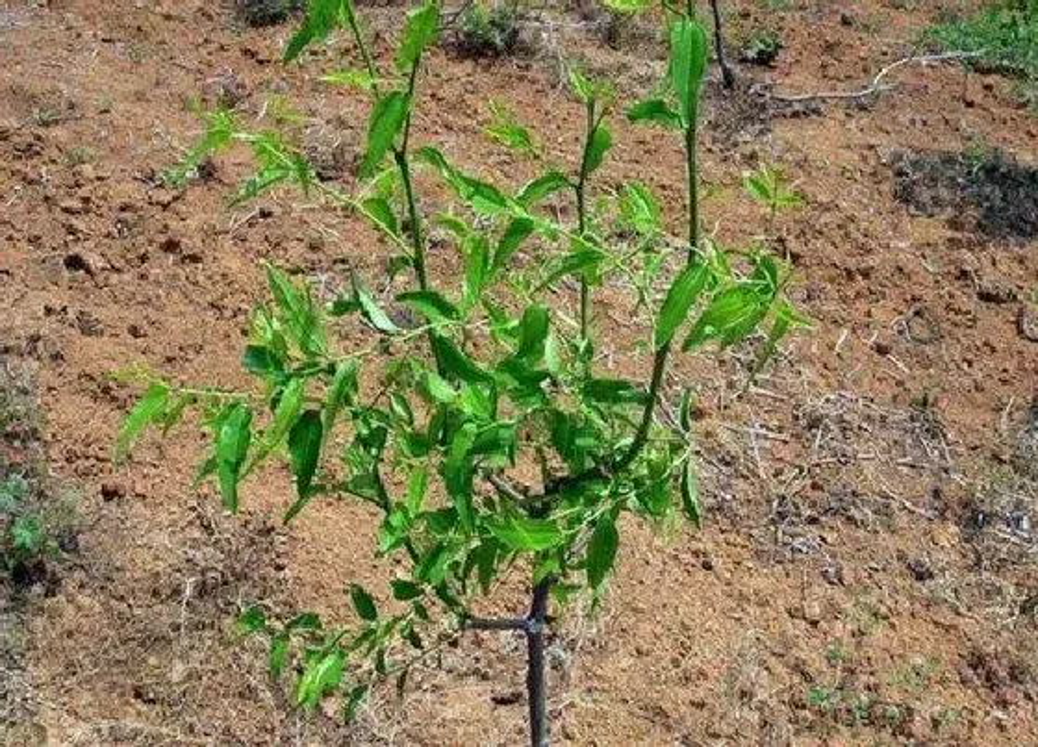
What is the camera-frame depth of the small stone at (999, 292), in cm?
405.1
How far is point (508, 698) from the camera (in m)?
2.969
